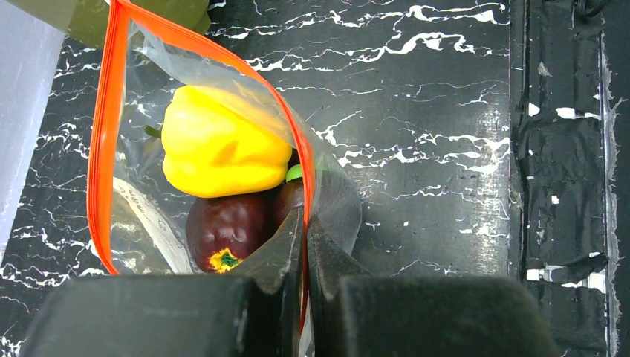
Question: So how far away from us is the point at (18, 47) in this picture?
Answer: 20.9 inches

Question: Find the real distance, not the image one, between the point at (131, 314) and the point at (560, 300).
Answer: 14.6 inches

Question: Determine whether the point at (560, 300) is positioned farther from the camera than the point at (446, 92). (Y/N)
Answer: N

